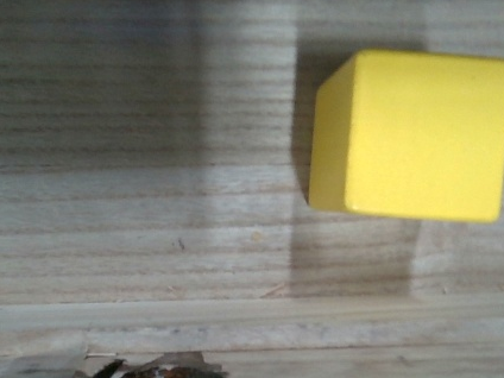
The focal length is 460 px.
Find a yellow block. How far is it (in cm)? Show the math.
Location: (414, 124)
Edge pixels: (405, 216), (418, 52)
Span in pixels = √((418 − 405)² + (216 − 52)²) = 165 px
Physical span ≈ 5.2 cm
Depth = focal length × physical span / span in pixels = 460 × 5.2 / 165 = 14.5 cm
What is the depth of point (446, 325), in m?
0.153
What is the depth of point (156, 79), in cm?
18.2
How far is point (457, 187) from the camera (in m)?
0.149
